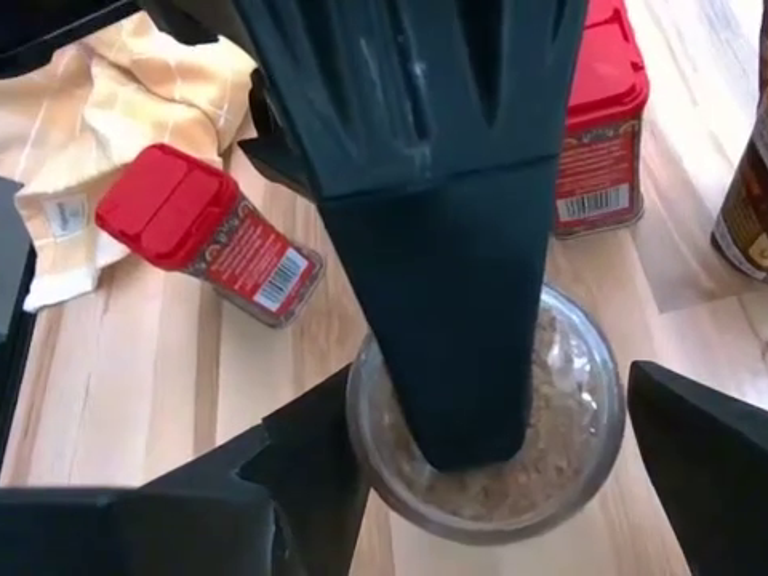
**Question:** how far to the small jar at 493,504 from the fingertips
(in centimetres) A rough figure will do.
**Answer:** 3

